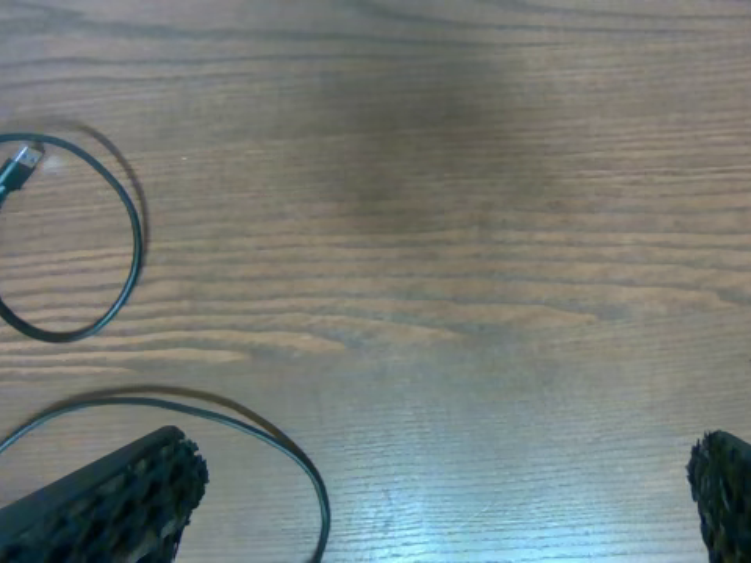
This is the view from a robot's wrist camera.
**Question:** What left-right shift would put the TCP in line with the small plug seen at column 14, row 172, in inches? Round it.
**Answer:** left 11 in

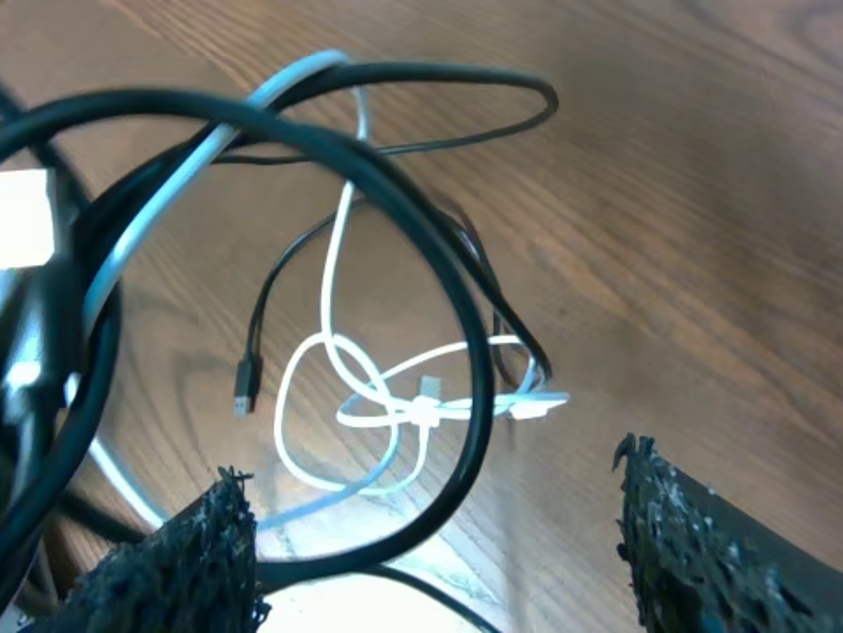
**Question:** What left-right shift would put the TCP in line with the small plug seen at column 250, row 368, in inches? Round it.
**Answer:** left 5 in

